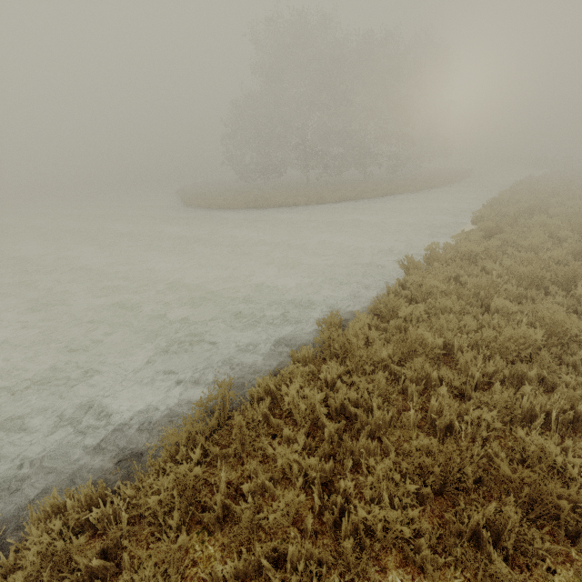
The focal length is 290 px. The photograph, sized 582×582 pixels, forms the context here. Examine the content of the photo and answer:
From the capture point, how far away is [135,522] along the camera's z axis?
289 centimetres

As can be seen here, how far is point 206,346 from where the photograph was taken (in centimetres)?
604

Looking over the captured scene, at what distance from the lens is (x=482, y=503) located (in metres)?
2.60

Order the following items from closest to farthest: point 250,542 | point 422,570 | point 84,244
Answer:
point 422,570, point 250,542, point 84,244

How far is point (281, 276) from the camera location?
385 inches

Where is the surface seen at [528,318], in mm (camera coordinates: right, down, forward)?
(4364, 509, 5340)

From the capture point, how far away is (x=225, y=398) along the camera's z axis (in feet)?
12.1

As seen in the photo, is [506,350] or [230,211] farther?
[230,211]

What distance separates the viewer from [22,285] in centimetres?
1052

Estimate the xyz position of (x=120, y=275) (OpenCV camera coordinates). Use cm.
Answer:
(-644, -60, 1098)

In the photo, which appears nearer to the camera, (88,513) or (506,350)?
(88,513)

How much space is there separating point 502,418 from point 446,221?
45.2 feet

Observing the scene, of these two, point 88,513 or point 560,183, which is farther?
point 560,183

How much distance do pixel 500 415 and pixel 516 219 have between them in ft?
35.6

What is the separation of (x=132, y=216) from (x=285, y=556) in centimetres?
2661

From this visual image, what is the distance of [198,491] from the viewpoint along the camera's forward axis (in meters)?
3.12

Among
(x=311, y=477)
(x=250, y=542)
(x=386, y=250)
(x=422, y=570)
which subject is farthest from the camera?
(x=386, y=250)

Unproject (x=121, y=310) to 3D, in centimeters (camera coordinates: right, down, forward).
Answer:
(-477, 55, 819)
